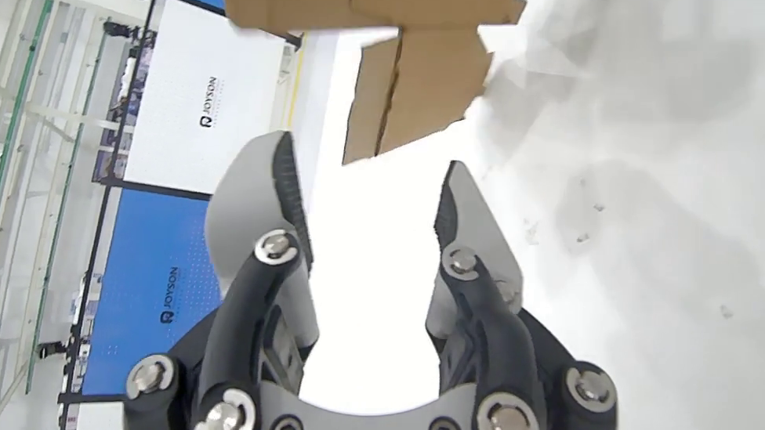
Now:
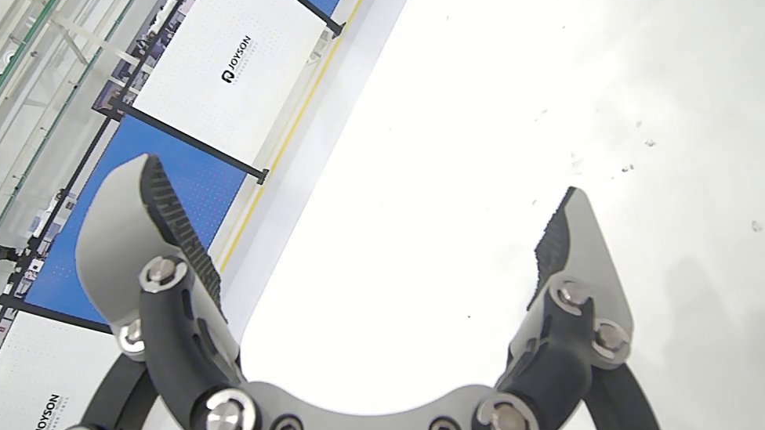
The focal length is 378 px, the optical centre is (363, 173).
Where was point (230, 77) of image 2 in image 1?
[208, 122]
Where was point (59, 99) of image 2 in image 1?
[58, 183]
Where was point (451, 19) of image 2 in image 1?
hidden
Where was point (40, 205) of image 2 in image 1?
[73, 288]
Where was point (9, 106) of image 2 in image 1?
[14, 203]
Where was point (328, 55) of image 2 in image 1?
[296, 69]
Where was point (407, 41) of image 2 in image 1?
[349, 82]
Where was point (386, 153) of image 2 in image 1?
[356, 214]
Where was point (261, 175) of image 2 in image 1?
hidden
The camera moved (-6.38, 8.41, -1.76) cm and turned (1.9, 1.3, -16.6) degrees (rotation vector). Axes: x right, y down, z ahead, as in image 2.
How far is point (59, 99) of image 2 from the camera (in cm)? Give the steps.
Same point in image 1: (58, 183)
Lens distortion: too large to triangulate
Estimated depth ≈ 462.5 cm
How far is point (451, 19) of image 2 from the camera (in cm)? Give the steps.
Same point in image 1: hidden, so can't triangulate
Estimated depth ≈ 50.3 cm
